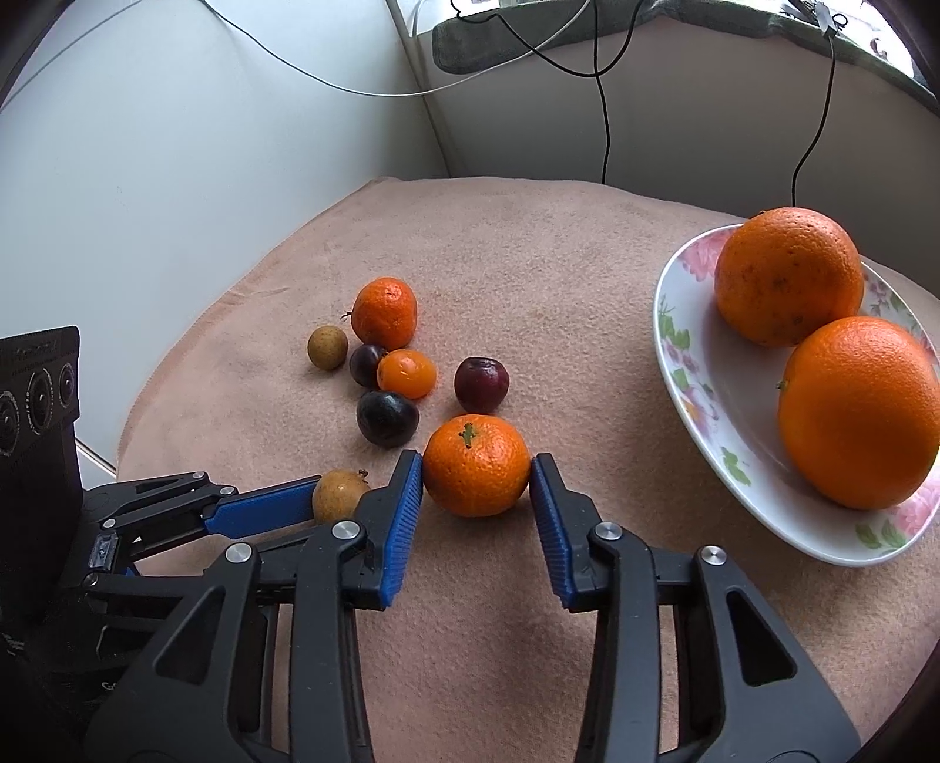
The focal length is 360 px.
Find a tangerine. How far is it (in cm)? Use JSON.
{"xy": [477, 456], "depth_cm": 10.9}
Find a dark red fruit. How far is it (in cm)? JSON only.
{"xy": [481, 380], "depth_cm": 14.9}
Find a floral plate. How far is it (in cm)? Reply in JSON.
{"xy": [722, 380], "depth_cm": 12.0}
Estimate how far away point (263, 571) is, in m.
0.06
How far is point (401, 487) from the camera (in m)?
0.10
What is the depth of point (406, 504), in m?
0.09
